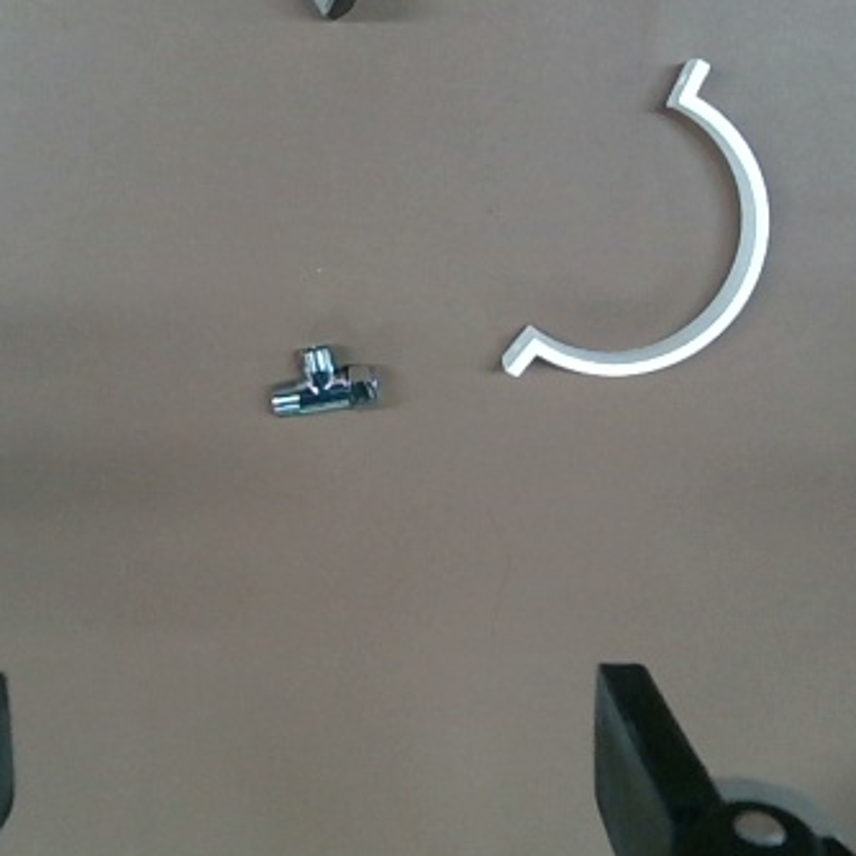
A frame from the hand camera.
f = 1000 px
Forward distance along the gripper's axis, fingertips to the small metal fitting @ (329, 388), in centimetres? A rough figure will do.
39
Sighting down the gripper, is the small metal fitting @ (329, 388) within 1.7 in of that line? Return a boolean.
true
